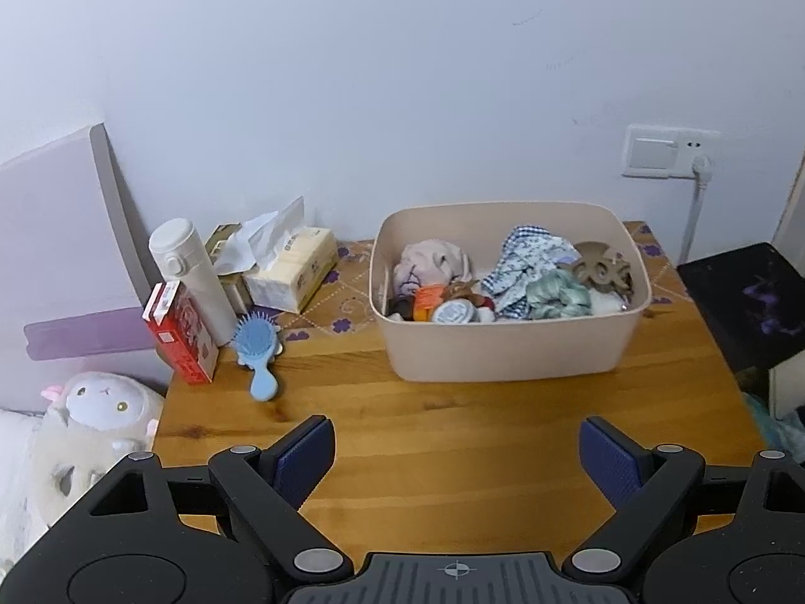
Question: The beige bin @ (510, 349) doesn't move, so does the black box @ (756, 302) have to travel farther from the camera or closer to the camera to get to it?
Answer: closer

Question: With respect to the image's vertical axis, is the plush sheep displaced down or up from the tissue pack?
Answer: down

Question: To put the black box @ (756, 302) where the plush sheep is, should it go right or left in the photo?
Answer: left

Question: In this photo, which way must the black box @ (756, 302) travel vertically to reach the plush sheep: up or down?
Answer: down

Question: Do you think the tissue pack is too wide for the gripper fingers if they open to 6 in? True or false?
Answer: false

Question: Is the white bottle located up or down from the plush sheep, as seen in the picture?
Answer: up

